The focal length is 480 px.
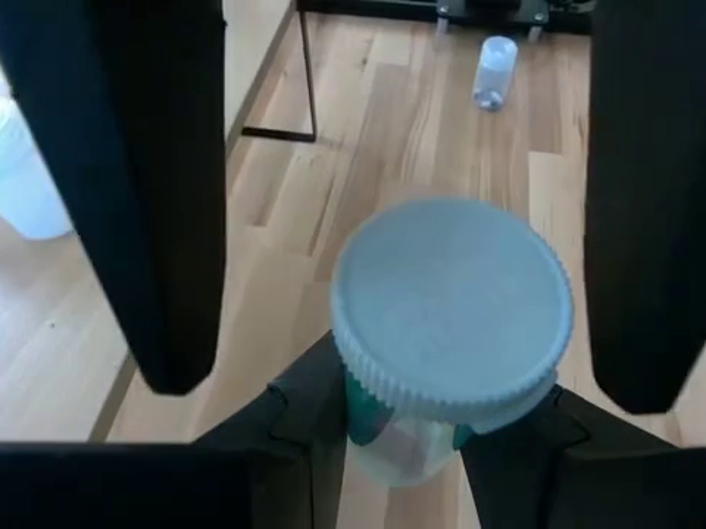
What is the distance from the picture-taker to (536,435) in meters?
0.062

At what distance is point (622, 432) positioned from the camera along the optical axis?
0.061 meters

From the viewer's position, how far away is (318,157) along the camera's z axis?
0.460 m

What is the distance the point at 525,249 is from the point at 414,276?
0.054 feet

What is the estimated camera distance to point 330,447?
7.2cm

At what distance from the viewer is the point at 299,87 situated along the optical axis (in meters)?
0.518

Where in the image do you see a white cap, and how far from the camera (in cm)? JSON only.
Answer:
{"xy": [452, 322], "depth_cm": 6.0}

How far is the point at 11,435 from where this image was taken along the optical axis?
0.600 feet

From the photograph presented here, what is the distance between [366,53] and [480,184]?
0.226 metres

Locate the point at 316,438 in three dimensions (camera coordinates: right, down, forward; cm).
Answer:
(-0.5, 2.3, 6.1)

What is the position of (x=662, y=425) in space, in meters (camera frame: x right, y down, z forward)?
(0.210, 0.109, 0.315)

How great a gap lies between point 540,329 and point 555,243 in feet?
1.206

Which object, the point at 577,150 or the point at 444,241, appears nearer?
the point at 444,241

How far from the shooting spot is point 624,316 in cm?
6.1

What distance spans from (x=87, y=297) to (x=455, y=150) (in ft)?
1.152

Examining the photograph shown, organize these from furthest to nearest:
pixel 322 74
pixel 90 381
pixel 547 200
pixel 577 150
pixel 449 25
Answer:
pixel 449 25
pixel 322 74
pixel 577 150
pixel 547 200
pixel 90 381

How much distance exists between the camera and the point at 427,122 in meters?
0.482

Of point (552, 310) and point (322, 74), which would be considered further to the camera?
point (322, 74)
